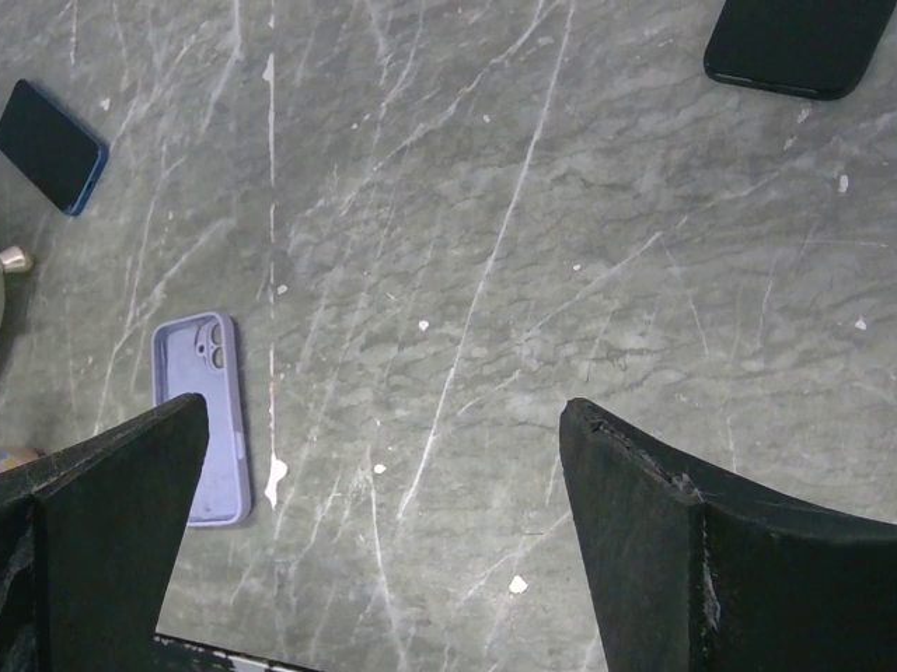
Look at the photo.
Taken left-right from the claw, the black phone at x=798, y=42 is located 196 mm to the right.
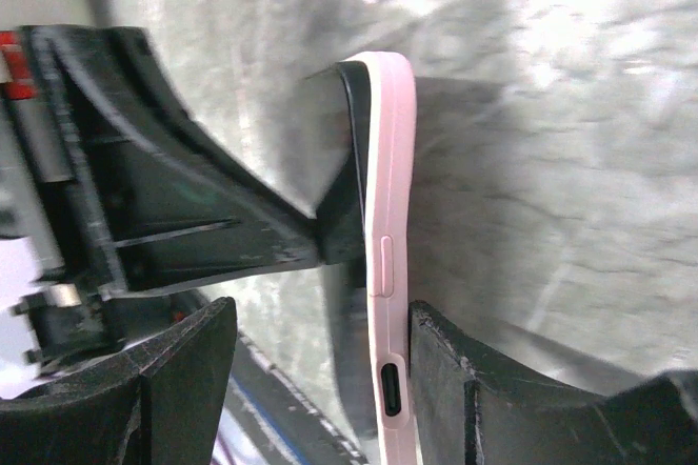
Taken left-right from the claw, the case at x=392, y=159 is located 20 mm to the right.
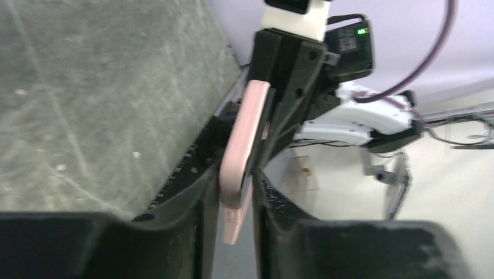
Taken left-right from the claw, the case at x=244, y=133 is located 5 mm to the right.
